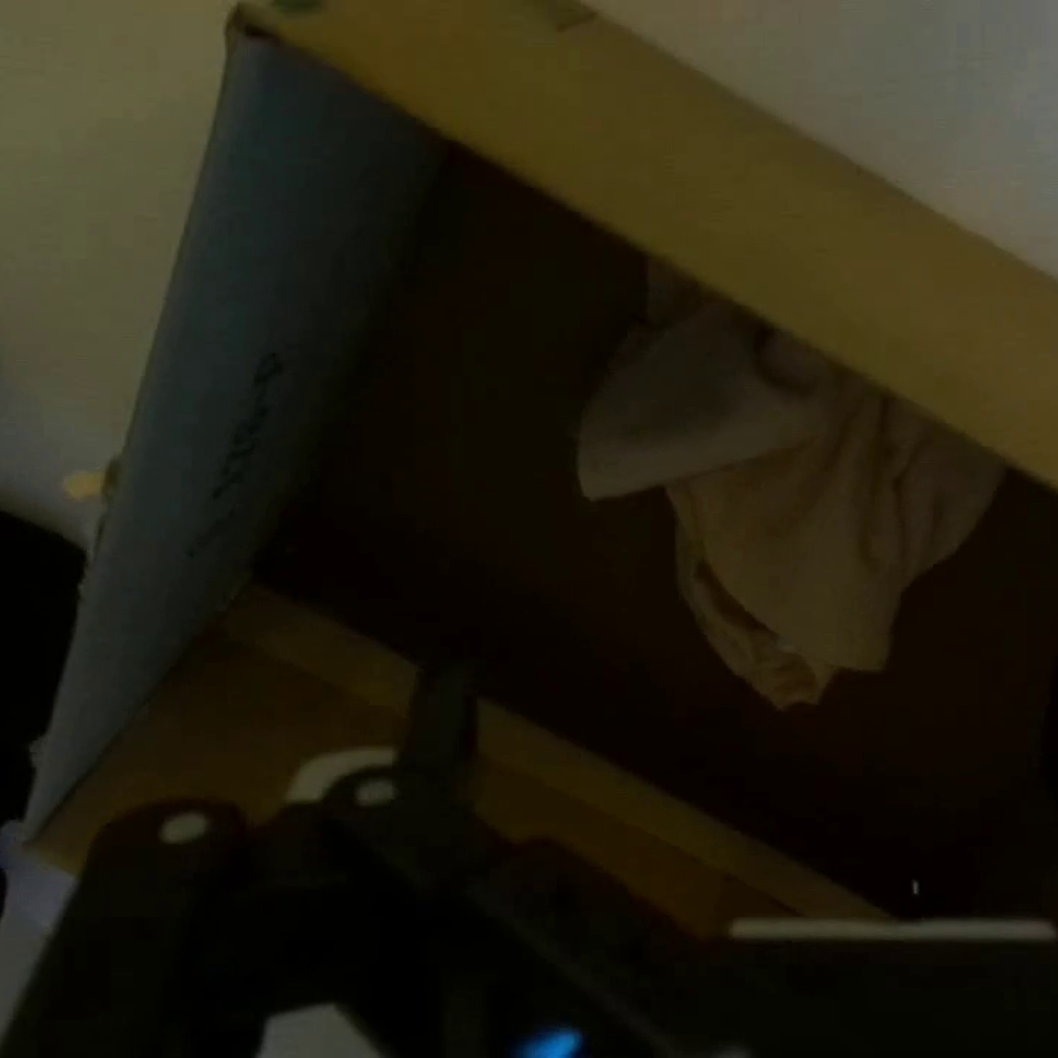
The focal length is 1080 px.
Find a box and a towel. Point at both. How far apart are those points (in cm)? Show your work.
Box: pixel (864, 272), depth ~ 33.1 cm
Towel: pixel (800, 498), depth ~ 54.4 cm
Difference in the image plane ~ 6.8 cm
Depth difference = 54.4 - 33.1 = 21.3 cm
Straight-line distance = sqrt(difference in the image plane**2 + depth difference**2) = sqrt(6.8**2 + 21.3**2) = 22.4 cm
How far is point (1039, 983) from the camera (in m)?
0.090
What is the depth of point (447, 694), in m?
0.139
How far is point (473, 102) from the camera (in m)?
0.282
